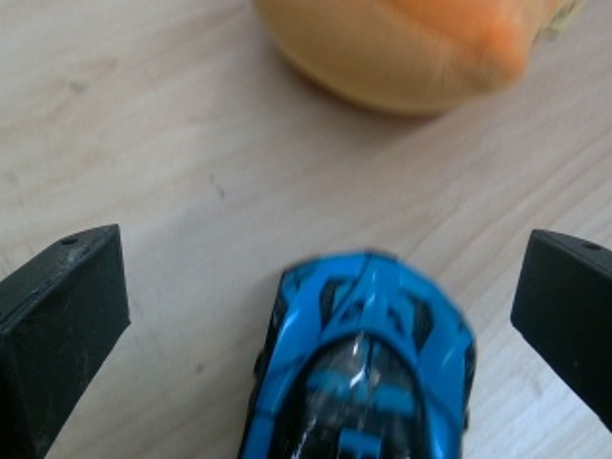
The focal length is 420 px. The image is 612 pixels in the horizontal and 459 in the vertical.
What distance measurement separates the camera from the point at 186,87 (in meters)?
0.19

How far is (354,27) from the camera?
0.440 feet

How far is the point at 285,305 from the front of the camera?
0.13 metres

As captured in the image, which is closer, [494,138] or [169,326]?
[169,326]

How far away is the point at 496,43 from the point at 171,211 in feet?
0.43

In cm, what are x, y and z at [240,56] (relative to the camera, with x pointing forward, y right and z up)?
(20.0, -3.2, 8.4)

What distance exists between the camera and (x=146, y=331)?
152 millimetres

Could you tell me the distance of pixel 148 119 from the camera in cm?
18.5

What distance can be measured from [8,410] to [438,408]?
108 mm

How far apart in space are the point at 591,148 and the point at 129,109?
0.686 feet

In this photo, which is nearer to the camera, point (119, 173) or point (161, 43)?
point (119, 173)

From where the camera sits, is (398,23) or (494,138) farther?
(494,138)

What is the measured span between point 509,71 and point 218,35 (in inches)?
5.42

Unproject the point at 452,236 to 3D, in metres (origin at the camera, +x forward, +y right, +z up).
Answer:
(0.172, 0.059, -0.003)

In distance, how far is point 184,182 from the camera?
0.574ft

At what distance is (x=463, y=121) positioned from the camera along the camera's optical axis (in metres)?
0.19

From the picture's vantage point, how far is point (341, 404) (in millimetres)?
118

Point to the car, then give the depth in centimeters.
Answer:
[364, 373], 12.3 centimeters
